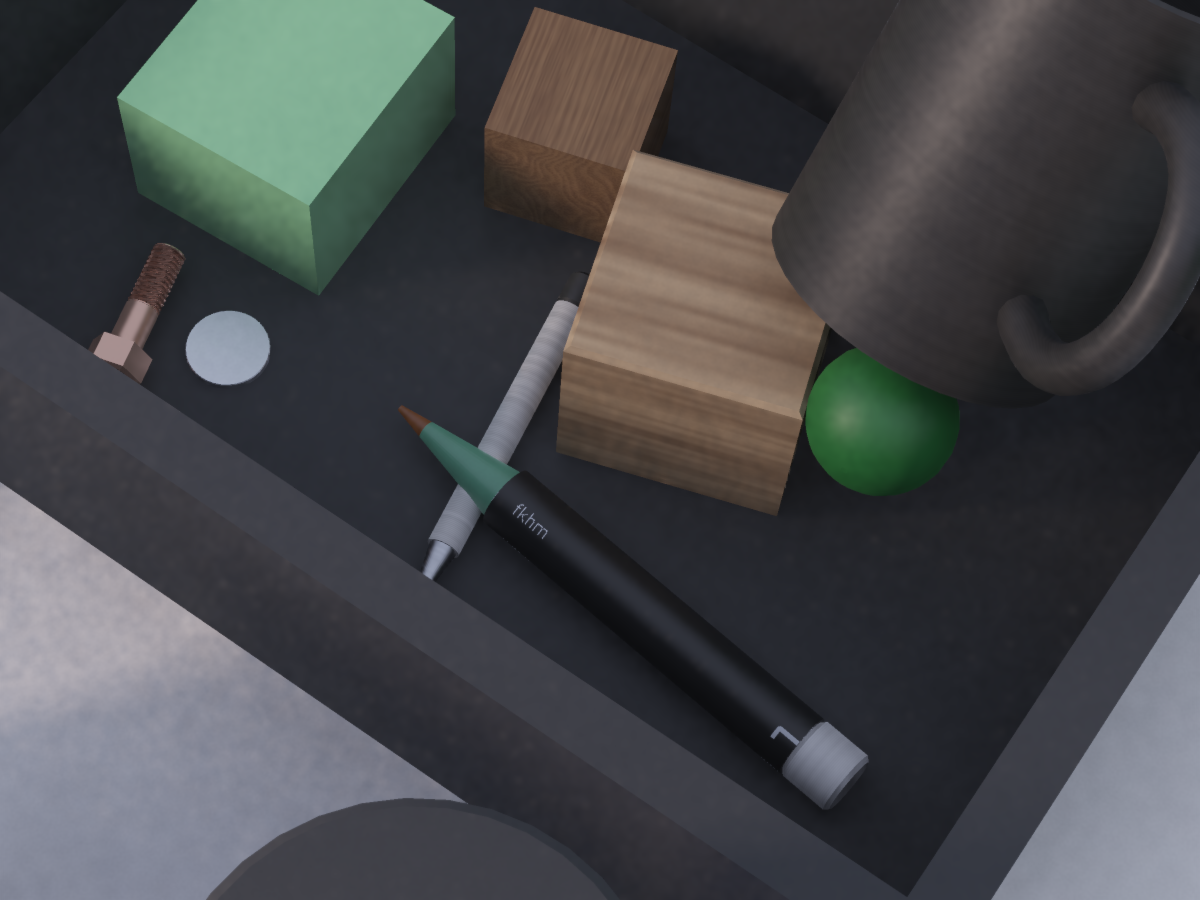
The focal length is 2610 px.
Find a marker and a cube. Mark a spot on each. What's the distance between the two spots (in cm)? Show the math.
Marker: pixel (652, 620), depth ≈ 55.6 cm
Cube: pixel (691, 340), depth ≈ 54.3 cm
Offset in the image plane ≈ 6.0 cm
Depth offset = 55.6 − 54.3 = 1.3 cm
Distance = √(offset in the image plane² + depth offset²) = √(6.0² + 1.3²) = 6.1 cm
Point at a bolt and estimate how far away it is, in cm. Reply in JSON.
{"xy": [140, 314], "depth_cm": 58.7}
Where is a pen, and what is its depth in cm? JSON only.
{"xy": [508, 424], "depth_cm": 58.2}
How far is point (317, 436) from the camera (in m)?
0.59
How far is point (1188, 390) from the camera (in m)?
0.60
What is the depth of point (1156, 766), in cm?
56.6
